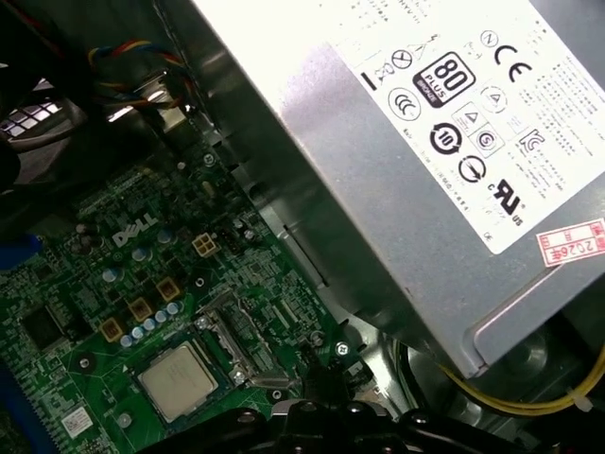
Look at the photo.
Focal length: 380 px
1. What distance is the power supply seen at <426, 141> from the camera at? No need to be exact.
The camera is 8 cm from the power supply seen at <426, 141>.
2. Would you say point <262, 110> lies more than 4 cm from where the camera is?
yes
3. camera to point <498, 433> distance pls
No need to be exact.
Depth: 21 cm.
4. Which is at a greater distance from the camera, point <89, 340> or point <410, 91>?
Point <89, 340> is the farther one.
